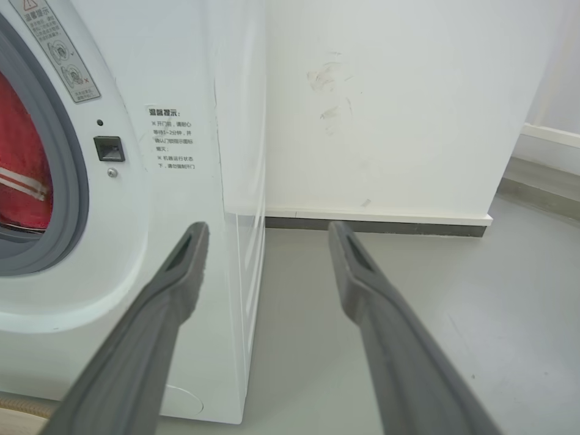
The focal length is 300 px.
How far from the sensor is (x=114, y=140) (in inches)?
9.46

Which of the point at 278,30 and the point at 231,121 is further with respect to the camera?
the point at 278,30

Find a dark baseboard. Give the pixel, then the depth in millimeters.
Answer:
(376,226), 987 millimeters

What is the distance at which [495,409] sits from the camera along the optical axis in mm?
543

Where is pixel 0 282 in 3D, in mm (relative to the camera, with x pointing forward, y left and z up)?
(343, 370, -84)

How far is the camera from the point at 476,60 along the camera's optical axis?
2.405 ft

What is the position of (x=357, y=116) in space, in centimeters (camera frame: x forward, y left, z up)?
(81.6, -17.8, 27.2)

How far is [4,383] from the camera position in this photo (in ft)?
1.48

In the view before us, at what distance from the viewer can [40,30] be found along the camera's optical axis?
19.6cm

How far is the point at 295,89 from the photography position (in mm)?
786

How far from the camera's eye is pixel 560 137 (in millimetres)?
1254

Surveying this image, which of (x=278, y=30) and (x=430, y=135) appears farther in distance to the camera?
(x=430, y=135)

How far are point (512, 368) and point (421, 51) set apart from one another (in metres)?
0.72

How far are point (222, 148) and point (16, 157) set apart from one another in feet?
0.71

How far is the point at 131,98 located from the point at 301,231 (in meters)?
0.83

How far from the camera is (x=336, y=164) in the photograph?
89.2 centimetres

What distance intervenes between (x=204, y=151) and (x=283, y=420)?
1.625 feet
